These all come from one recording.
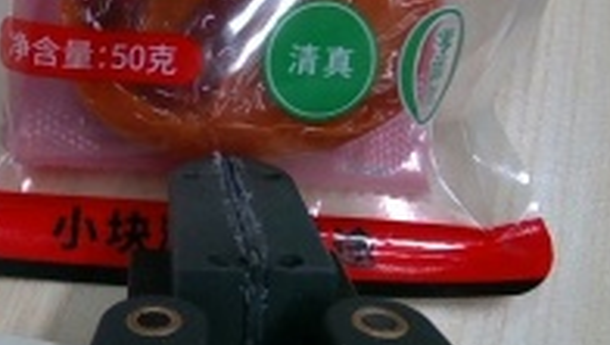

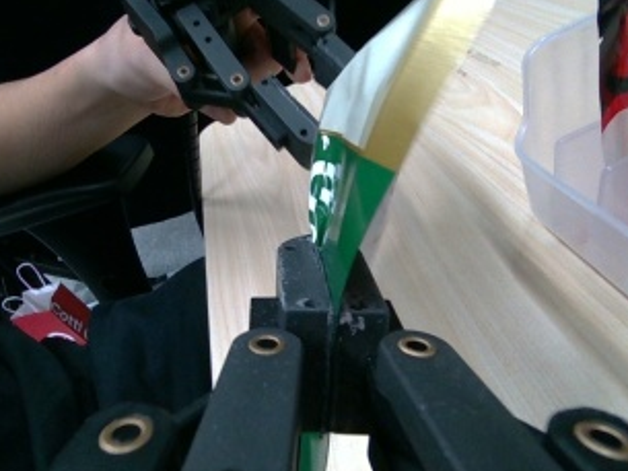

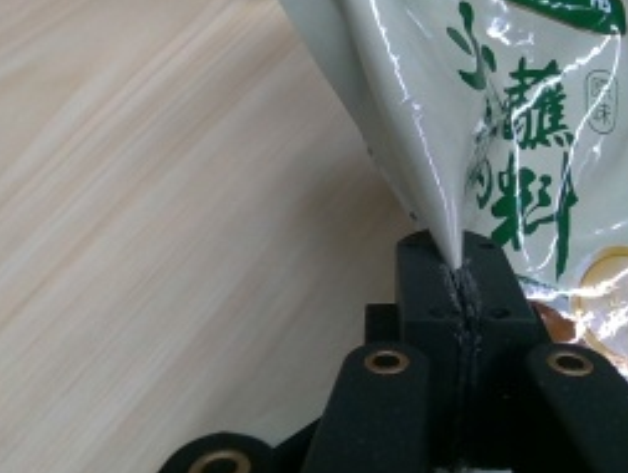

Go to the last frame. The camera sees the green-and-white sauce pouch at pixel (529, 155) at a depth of 10.9 cm.
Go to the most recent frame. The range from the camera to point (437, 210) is 9.3 cm.
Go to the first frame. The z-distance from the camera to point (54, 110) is 9.7 cm.
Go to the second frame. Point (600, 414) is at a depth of 5.8 cm.
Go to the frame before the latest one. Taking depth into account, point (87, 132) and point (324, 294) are 33.9 cm apart.
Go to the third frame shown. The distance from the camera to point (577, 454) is 5.3 cm.
